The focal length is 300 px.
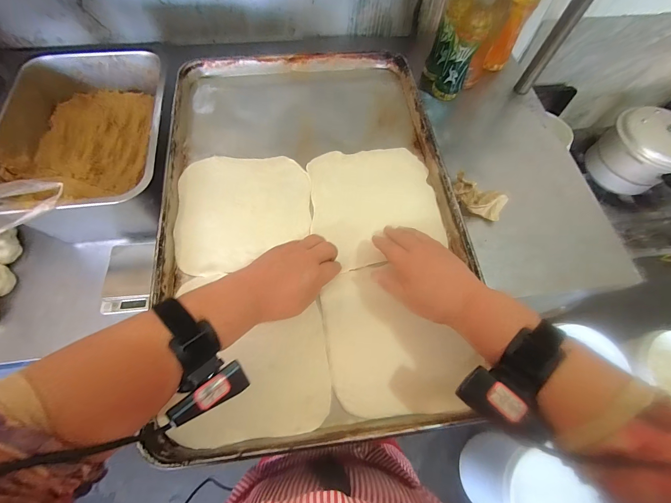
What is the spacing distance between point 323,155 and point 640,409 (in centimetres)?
43.8

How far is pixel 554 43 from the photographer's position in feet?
2.205

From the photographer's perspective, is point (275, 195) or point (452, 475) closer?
point (275, 195)

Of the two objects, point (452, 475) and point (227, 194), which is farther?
point (452, 475)

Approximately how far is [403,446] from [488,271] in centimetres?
95.1

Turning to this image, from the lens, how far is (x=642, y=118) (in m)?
1.031

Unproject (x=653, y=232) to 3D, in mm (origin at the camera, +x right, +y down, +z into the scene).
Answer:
(1339, -78, 1270)

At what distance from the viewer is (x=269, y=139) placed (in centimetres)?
49.9

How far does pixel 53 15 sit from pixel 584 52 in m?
1.557

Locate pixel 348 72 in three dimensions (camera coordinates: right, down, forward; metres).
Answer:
(0.025, -0.338, 0.571)

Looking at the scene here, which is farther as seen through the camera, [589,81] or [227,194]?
[589,81]

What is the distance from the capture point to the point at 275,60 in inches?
21.39

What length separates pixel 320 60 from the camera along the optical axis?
0.554 meters

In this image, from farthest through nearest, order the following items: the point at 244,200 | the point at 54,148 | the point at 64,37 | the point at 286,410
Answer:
the point at 64,37, the point at 54,148, the point at 244,200, the point at 286,410

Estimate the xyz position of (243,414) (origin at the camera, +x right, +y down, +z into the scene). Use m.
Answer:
(-0.102, 0.181, 0.336)

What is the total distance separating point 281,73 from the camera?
56.1 centimetres

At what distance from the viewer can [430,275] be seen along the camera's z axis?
0.318m

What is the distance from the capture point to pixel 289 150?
483 mm

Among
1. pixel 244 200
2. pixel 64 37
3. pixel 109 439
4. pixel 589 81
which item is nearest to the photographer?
pixel 109 439

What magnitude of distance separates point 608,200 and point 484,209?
100.5 centimetres

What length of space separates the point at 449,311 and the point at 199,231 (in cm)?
33.2

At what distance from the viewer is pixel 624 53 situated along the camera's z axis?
1.021 m

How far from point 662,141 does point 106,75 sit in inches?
63.36
